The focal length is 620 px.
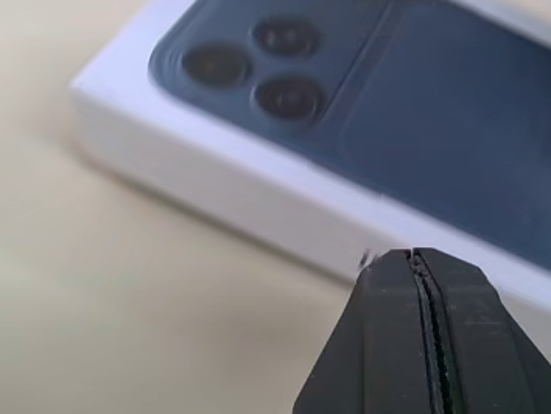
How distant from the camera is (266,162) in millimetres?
134

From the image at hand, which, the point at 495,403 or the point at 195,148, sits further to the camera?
the point at 195,148

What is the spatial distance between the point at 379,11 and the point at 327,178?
6.0cm

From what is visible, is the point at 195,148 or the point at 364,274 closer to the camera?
the point at 364,274

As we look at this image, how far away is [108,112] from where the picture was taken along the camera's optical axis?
138 mm

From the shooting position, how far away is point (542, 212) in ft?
0.437

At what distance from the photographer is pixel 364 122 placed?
13.8 cm

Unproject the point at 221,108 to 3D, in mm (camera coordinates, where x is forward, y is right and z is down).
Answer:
(140, -12, -22)

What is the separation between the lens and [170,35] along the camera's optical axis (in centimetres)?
14.9

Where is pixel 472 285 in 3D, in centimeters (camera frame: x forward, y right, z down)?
(7.6, 2.5, 1.0)

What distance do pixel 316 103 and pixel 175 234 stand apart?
0.046 m

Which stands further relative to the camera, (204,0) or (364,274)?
(204,0)

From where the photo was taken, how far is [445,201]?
13.0 centimetres

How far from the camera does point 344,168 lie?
13.0 cm

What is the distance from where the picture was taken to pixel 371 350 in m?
0.066

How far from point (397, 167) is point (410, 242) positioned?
0.019 meters

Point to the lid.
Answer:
(480, 171)

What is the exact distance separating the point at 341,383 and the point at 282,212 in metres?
0.074
